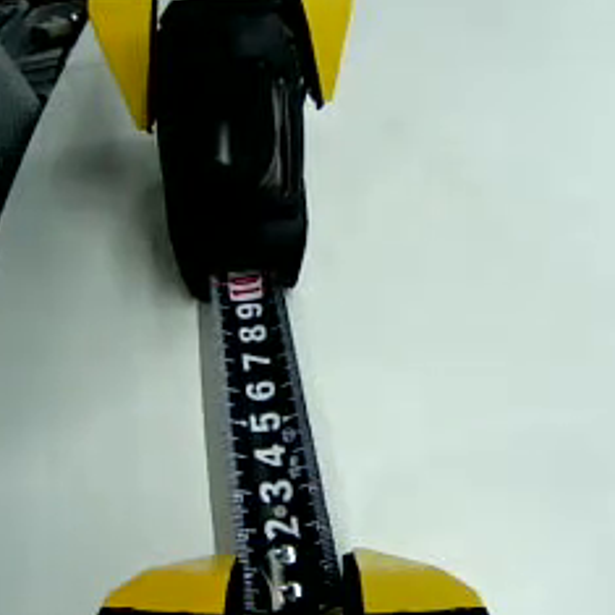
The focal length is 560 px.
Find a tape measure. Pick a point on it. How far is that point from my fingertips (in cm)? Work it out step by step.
Where the fingertips would meet: pixel (294, 551), depth ≈ 12.5 cm
Tape measure: pixel (283, 529), depth ≈ 12.6 cm
Ahead = object depth − fingertip depth = 12.6 − 12.5 = 0.1 cm
Right of the fingertips ≈ -0.3 cm
Down from the fingertips ≈ -0.6 cm
Total distance = √(ahead² + right² + down²) = √(0.1² + (-0.3)² + (-0.6)²) = 0.7 cm
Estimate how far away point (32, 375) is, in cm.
16.5
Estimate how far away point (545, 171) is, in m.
0.237
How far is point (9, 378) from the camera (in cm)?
16.4
